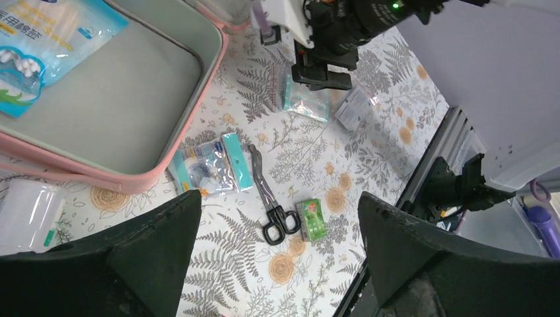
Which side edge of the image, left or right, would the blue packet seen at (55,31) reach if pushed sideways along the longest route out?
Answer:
right
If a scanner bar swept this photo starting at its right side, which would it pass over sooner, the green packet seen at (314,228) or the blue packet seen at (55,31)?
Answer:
the green packet
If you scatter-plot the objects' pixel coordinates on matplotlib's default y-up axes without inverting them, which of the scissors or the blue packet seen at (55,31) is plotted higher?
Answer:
the scissors
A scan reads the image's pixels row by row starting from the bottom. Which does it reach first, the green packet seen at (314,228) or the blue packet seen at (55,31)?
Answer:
the green packet
